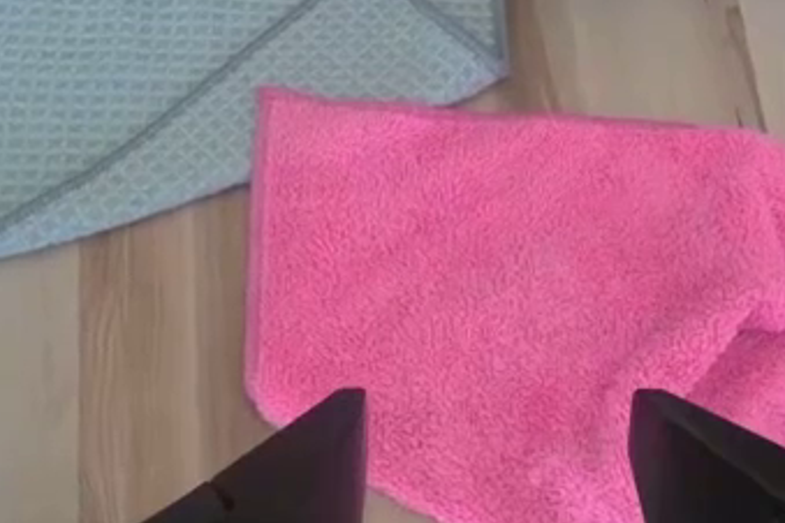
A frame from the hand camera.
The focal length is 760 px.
Laterally, the pink towel at pixel (587, 318) lies away from the gripper tips by 54 millimetres to the right.
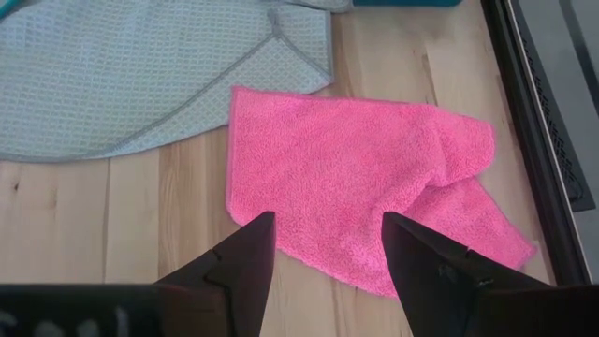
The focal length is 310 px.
Laterally, the fluffy pink towel at pixel (346, 187) lies away from the gripper tips by 35 millimetres to the right.
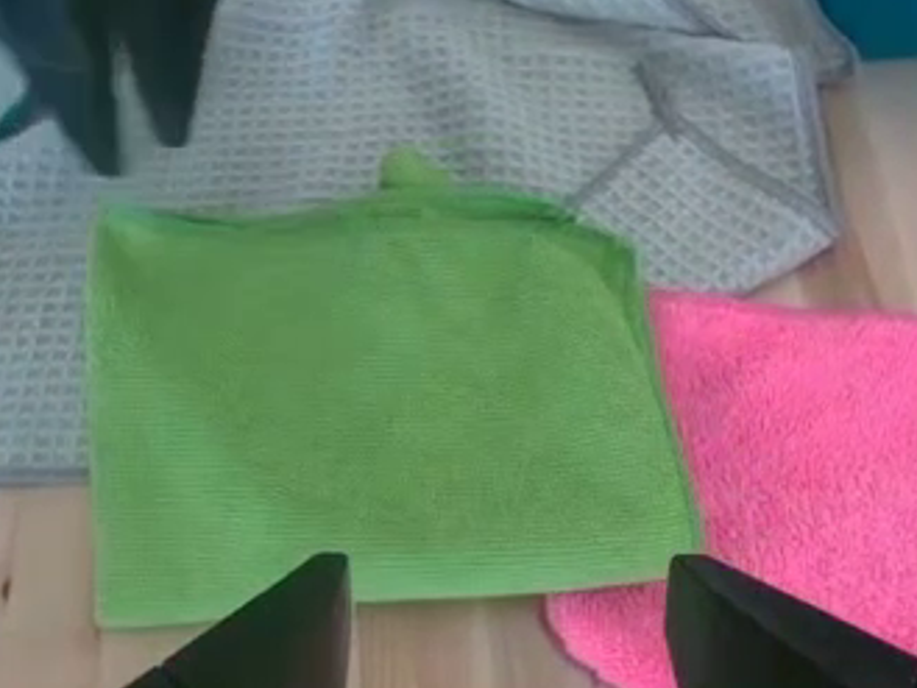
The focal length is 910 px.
Laterally, the green towel at pixel (377, 402) lies away from the gripper tips by 27 millimetres to the left.
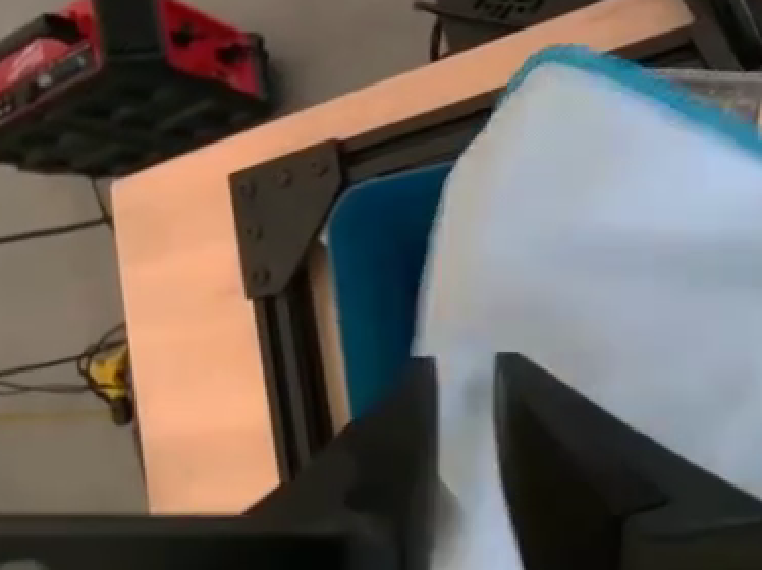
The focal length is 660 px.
Laterally, the blue towel at pixel (699, 304) lies away from the gripper tips by 63 millimetres to the right.
